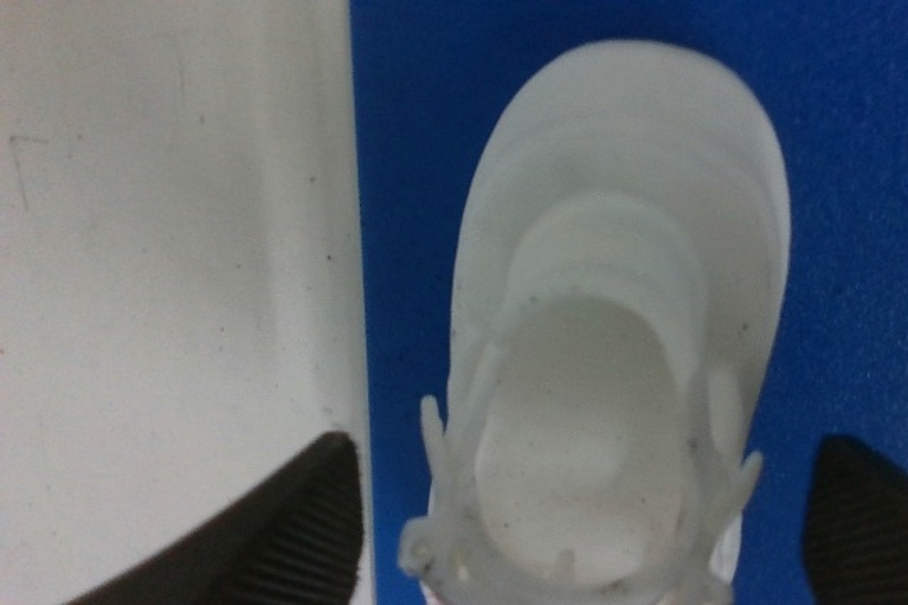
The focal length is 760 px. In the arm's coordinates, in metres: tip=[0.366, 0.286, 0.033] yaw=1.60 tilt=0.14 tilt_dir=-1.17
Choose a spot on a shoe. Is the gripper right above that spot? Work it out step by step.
Shoe: pixel (609, 320)
Where the gripper would land: (581, 455)
Error right in the picture ≈ 0.004 m
Error up in the picture ≈ 0.026 m
Picture right, in the arm's axes = (cos(yaw), sin(yaw)) = (cos(1.60), sin(1.60)) = (-0.029, 1.000)
Picture up, in the arm's axes = (-sin(yaw), cos(yaw)) = (-1.000, -0.029)
Move = error right × picture right + error up × picture up = 0.004 × (-0.029, 1.000) + 0.026 × (-1.000, -0.029) = (-0.026, 0.003) m
Target = tip + move = (0.366, 0.286) + (-0.026, 0.003) = (0.340, 0.289) m
Distance to move = √((-0.026)² + 0.003²) = 0.026 m
Lined up (within 0.02 m)? 0.026 ≥ 0.02, so no
